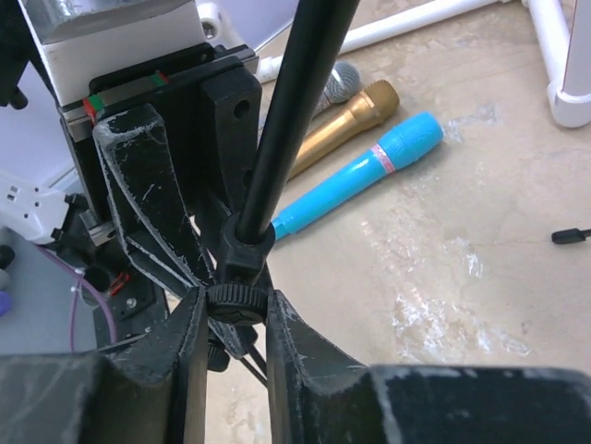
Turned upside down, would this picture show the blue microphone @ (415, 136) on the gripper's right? No.
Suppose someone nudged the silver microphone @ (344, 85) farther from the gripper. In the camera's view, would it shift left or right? Right.
